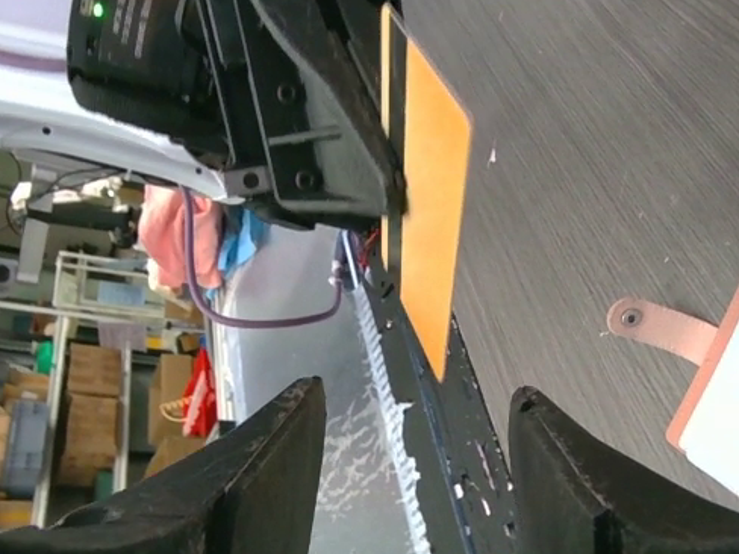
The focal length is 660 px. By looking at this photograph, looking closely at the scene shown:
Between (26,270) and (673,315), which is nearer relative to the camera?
(673,315)

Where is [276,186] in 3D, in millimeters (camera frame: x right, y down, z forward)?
(-32, -31, 237)

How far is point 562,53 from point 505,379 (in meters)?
0.232

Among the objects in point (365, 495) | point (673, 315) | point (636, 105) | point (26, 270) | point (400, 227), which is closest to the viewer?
point (400, 227)

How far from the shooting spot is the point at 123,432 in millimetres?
3990

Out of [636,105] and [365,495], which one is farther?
[365,495]

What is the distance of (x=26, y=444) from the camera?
367.9 centimetres

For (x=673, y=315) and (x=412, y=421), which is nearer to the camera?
(x=673, y=315)

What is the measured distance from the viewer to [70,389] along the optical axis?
159.97 inches

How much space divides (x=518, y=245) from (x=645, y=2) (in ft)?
0.565

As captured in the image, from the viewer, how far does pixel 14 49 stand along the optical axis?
0.388 meters

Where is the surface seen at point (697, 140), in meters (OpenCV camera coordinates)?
(0.176, -0.074, 0.340)

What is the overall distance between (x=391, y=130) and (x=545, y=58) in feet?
1.107

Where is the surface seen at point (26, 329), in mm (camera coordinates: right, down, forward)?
(-2166, 340, 4339)

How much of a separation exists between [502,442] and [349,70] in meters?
0.315

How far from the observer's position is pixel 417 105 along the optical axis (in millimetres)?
172

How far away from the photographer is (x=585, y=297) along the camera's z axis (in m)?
0.394

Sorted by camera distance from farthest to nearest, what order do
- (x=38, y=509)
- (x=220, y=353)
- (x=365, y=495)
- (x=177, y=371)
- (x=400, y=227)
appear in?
(x=177, y=371) → (x=38, y=509) → (x=220, y=353) → (x=365, y=495) → (x=400, y=227)

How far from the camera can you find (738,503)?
0.280 metres

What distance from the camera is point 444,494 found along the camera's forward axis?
48.0cm

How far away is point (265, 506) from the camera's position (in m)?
0.095

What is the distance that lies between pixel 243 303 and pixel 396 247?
0.881m
